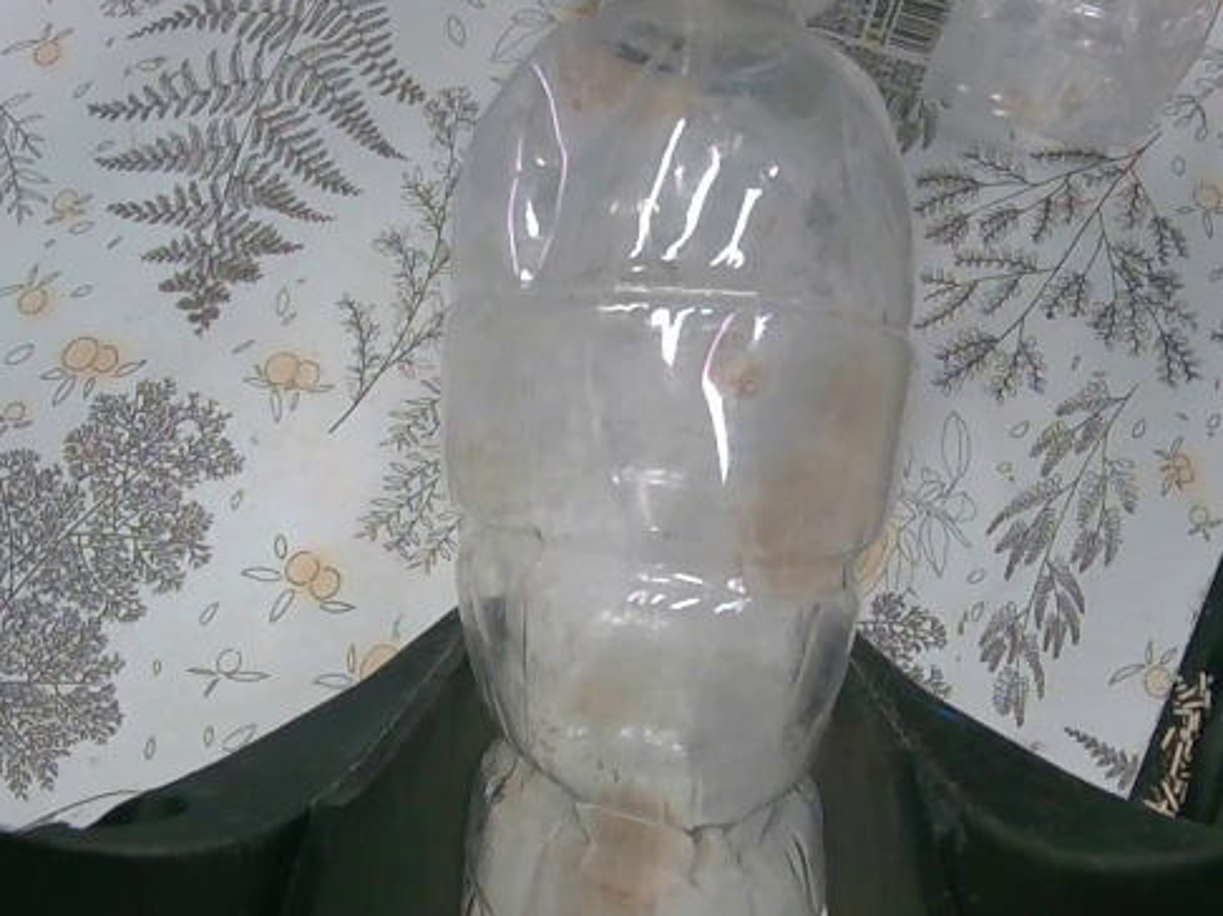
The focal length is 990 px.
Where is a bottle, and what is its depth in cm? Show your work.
Pixel: (1088, 16)
Edges: (949, 22), (1211, 22)
Apparent size = 1211 - 949 = 262 px
Physical size ≈ 7.0 cm
Depth = focal length · physical size / apparent size = 990 · 7.0 / 262 = 26.5 cm
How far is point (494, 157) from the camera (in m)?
0.108
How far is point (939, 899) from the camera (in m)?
0.072
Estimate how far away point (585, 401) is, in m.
0.095
